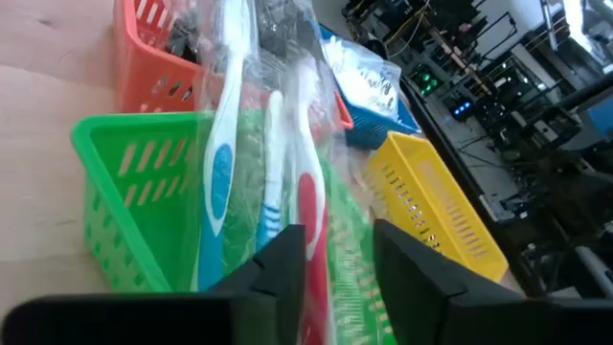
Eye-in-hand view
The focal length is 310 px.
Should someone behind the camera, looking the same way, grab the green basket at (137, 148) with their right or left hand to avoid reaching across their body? left
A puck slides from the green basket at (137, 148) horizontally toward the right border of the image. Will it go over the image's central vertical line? yes
